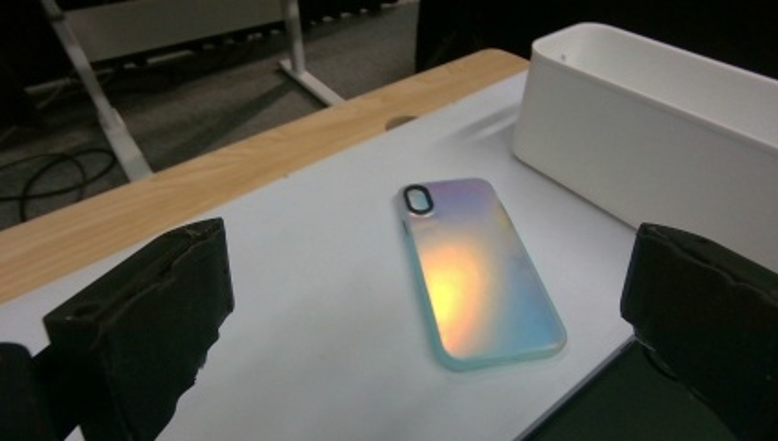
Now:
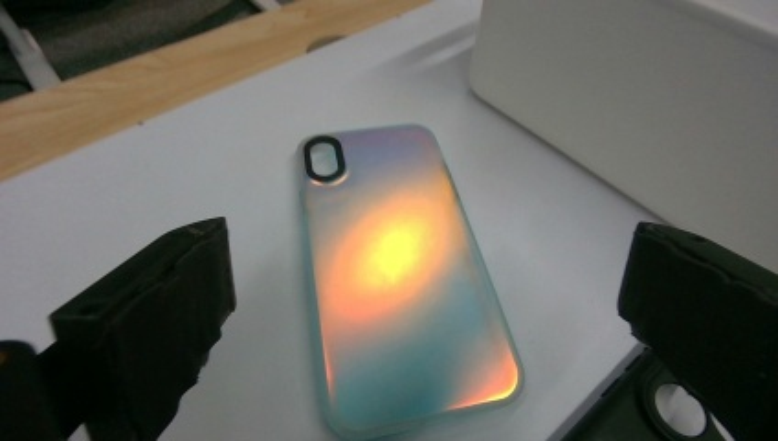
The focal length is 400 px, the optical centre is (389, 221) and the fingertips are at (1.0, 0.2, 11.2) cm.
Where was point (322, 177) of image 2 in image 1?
[418, 211]
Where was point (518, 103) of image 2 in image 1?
[550, 163]
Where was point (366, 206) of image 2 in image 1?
[450, 230]
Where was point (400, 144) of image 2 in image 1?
[469, 190]
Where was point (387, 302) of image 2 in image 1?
[472, 289]
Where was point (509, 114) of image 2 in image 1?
[543, 171]
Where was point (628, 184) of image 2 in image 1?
[633, 219]
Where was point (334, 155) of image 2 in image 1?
[424, 197]
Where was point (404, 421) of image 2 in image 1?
[492, 358]
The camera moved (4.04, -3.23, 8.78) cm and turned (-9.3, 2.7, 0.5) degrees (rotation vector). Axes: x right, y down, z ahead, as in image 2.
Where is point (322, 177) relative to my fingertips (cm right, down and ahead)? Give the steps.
Match in image 1: (418, 211)
Lens distortion: small
With the camera's turn undone = (418, 211) rotated by (9.3, -2.7, -0.5) degrees = (399, 145)
Shift in x = 399 - 322 = 77 px
Pixels from centre = 399 - 389 = 10 px
Depth = (focal length · move right - pixels from centre · move ahead) / shift = (400 · 4.04 - 10 · 8.78) / 77 = (1616 - 87.8) / 77 = 1528.2 / 77 = 19.8 cm
Right of the camera = (x - centre x) · depth / focal length = (322 - 389) · 19.8 / 400 = -3.3 cm
Down from the camera = (y - centre y) · depth / focal length = (177 - 221) · 19.8 / 400 = -2.2 cm
Offset = (right, down, depth) - fingertips = (-3.3, -2.2, 19.8) - (1.0, 0.2, 11.2) = (-4.3, -2.4, 8.6) cm
Between the fingers? no
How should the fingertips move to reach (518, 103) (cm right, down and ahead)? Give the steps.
Match in image 1: (550, 163)
Lens distortion: small, but the parallax is too slight for a reliable depth
Depth ≈ 22.7 cm
Right of the camera = (x - centre x) · depth / focal length = (518 - 389) · 22.7 / 400 = 7.3 cm
Down from the camera = (y - centre y) · depth / focal length = (103 - 221) · 22.7 / 400 = -6.7 cm
Offset = (right, down, depth) - fingertips = (7.3, -6.7, 22.7) - (1.0, 0.2, 11.2) = (6.3, -6.9, 11.5) cm
Between the fingers? no
